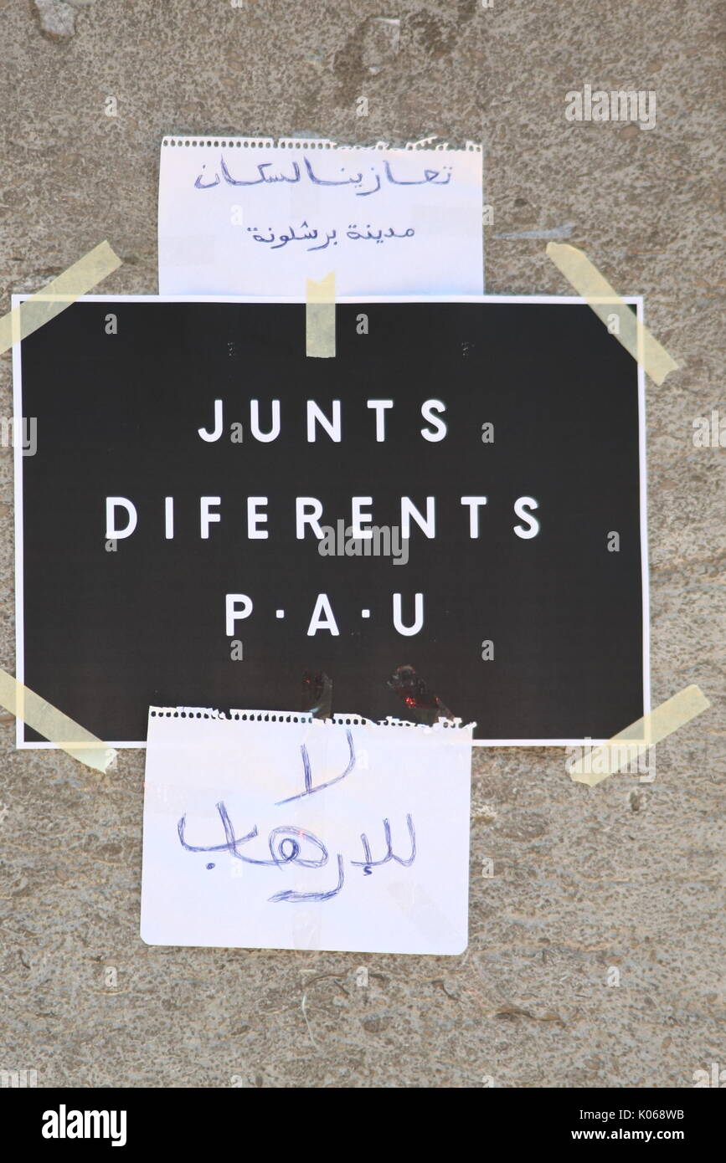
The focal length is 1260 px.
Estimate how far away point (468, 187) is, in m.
0.839
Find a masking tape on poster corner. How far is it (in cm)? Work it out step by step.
Location: (612, 307)
Edges: (553, 242), (666, 375)
Apparent span = √((666 - 553)² + (375 - 242)²) = 175 px
True span ≈ 11.7 cm
Depth = focal length × true span / apparent span = 1260 × 11.7 / 175 = 84.2 cm
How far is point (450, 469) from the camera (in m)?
0.841
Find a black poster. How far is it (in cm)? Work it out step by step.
Location: (333, 515)
Edges: (21, 497), (645, 530)
Apparent span = √((645 - 21)² + (530 - 497)²) = 625 px
True span ≈ 41.5 cm
Depth = focal length × true span / apparent span = 1260 × 41.5 / 625 = 83.7 cm
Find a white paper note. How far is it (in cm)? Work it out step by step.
Location: (304, 834)
Edges: (146, 822), (466, 846)
Apparent span = √((466 - 146)² + (846 - 822)²) = 321 px
True span ≈ 21.4 cm
Depth = focal length × true span / apparent span = 1260 × 21.4 / 321 = 84.0 cm
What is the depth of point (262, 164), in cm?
83.6
